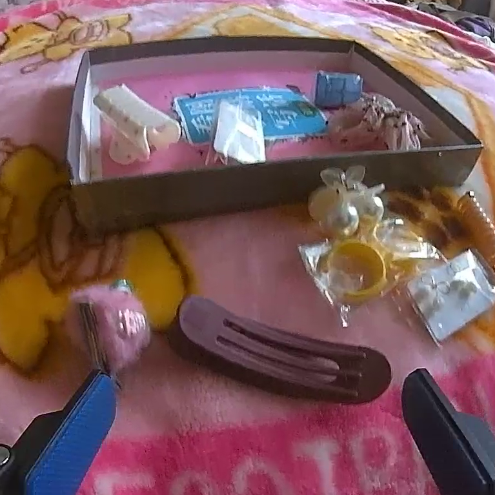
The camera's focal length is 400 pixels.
[request] If a cloth is pulled across the picture starting from the left edge, which gets covered first: the white hair clip @ [135, 122] or the maroon hair clip @ [277, 355]?
[reply] the white hair clip
[request] With image rows numbered from the top starting at zero, is the row number of the orange spiral clip @ [490, 235] smaller than that of the maroon hair clip @ [277, 355]?
[reply] yes
[request] Which side should I shove the white hair clip @ [135, 122] from, right or left, so it slides out of the frame across the more distant side edge?
[reply] left
[request] If you edit the photo so the maroon hair clip @ [277, 355] and the orange spiral clip @ [490, 235] trade places, would the maroon hair clip @ [277, 355] then be on the right or left of the orange spiral clip @ [490, 235]?
[reply] right
